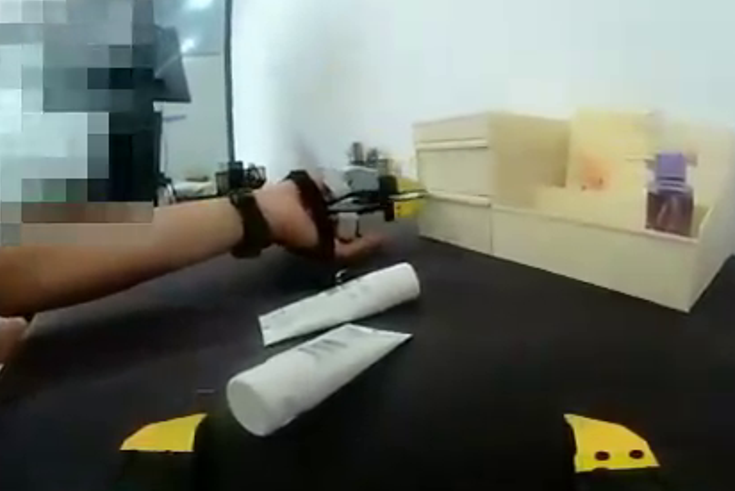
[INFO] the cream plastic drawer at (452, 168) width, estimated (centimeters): 5.6
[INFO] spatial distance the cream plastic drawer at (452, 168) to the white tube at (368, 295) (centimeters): 21.7
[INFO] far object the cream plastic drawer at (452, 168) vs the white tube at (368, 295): cream plastic drawer
